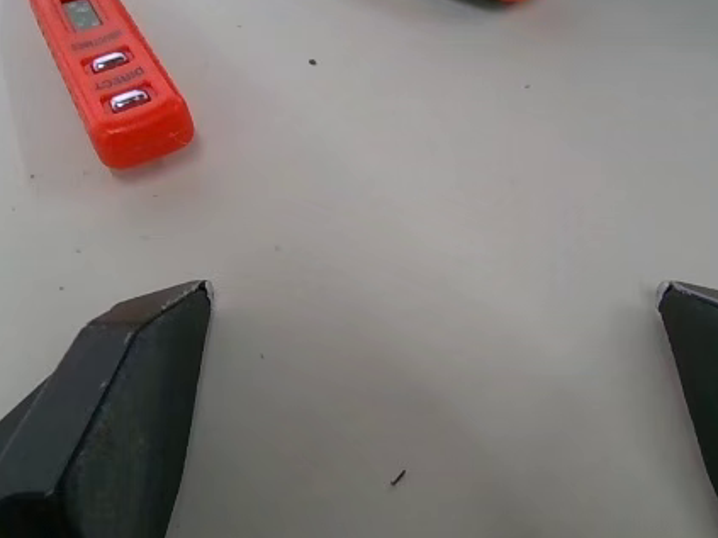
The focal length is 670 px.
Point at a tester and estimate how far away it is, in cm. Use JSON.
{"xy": [100, 43], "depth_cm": 13.2}
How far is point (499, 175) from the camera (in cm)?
12.3
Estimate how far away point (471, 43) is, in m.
0.150
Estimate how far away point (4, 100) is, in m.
0.140
